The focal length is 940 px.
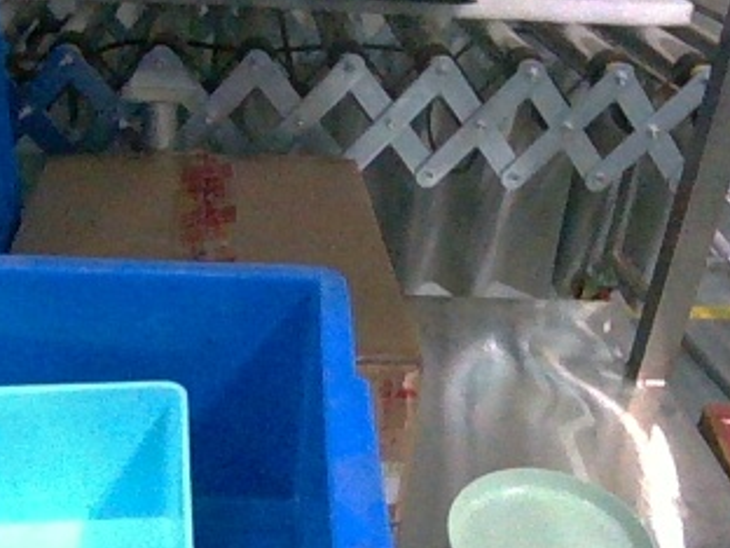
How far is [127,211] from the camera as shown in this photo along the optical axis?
0.994 meters

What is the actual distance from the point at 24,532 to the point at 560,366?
72.0cm

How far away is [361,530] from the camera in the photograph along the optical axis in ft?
1.236

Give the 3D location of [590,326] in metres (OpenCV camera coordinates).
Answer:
(0.281, 0.068, 1.209)

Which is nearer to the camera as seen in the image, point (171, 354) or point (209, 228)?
point (171, 354)

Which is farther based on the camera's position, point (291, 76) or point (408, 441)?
point (291, 76)

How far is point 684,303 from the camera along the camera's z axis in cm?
107.9

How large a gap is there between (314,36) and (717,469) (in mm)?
717

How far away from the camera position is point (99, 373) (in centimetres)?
56.7

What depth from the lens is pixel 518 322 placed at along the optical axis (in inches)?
47.68

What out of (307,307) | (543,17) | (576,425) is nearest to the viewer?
(307,307)

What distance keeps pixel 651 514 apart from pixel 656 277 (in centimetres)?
28.4

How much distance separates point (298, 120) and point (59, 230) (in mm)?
370

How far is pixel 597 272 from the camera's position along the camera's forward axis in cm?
201.4

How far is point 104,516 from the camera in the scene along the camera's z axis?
57.5 cm

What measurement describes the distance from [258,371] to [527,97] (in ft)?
2.450

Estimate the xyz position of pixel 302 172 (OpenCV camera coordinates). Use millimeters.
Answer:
(-77, -121, 1125)

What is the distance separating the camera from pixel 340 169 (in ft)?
3.721

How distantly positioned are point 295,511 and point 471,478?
373mm

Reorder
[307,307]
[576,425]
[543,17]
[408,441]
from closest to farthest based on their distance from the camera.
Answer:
[307,307], [408,441], [576,425], [543,17]

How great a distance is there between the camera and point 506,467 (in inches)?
37.94

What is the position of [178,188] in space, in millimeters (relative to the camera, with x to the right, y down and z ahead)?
(-213, -96, 1056)

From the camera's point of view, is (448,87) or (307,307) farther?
(448,87)
